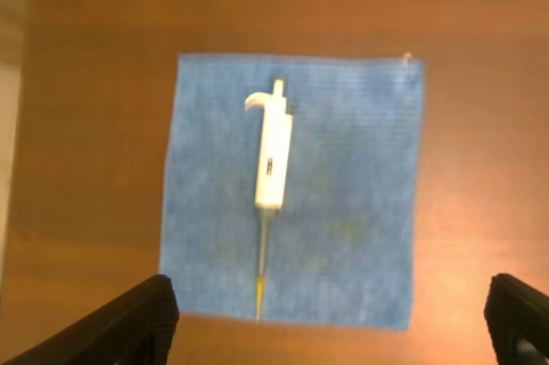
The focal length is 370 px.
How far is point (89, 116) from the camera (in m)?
0.442
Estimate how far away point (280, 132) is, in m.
0.412
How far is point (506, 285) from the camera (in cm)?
8.3
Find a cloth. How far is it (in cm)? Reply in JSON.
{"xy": [341, 235], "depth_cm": 41.6}
